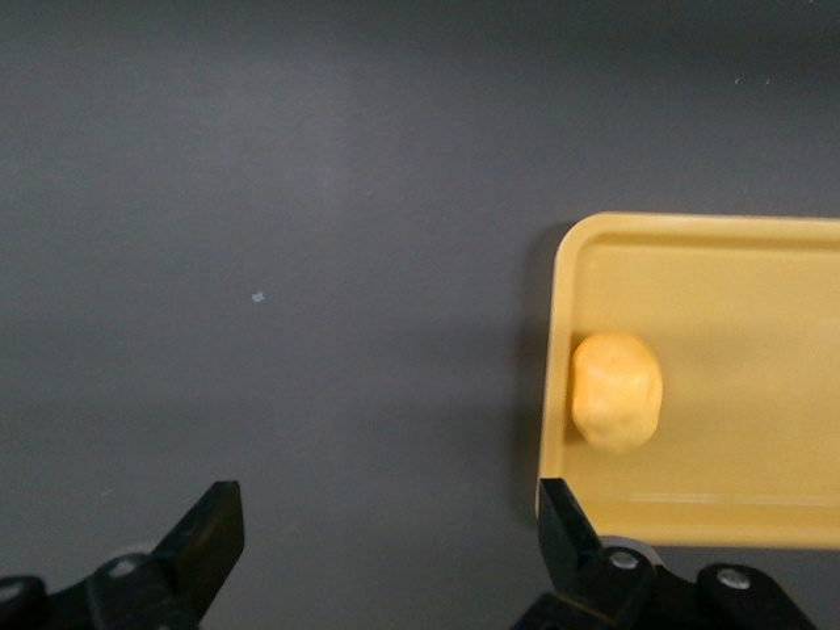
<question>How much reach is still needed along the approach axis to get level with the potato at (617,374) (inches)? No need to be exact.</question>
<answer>8 in</answer>
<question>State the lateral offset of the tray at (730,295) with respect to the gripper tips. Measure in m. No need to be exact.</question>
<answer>right 0.26 m</answer>
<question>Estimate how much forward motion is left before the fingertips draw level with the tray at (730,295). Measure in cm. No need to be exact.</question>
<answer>25 cm</answer>
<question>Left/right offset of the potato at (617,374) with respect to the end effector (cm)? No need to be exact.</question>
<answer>right 15 cm</answer>
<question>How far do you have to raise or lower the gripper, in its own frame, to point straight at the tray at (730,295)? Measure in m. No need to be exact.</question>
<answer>up 0.06 m</answer>
